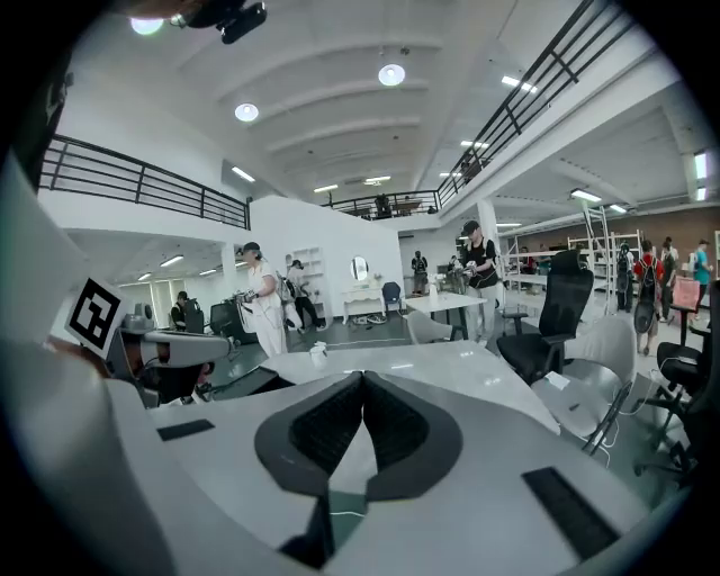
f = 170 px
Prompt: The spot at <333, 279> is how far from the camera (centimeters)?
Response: Roughly 411 centimeters.

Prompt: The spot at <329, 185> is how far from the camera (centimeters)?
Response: Roughly 746 centimeters.

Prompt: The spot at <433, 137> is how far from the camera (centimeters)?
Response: Roughly 406 centimeters.

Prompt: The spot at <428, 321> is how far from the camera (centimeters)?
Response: Roughly 130 centimeters.

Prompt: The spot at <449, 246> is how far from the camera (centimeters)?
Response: Roughly 634 centimeters.

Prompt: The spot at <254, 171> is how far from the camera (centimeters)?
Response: Roughly 434 centimeters.

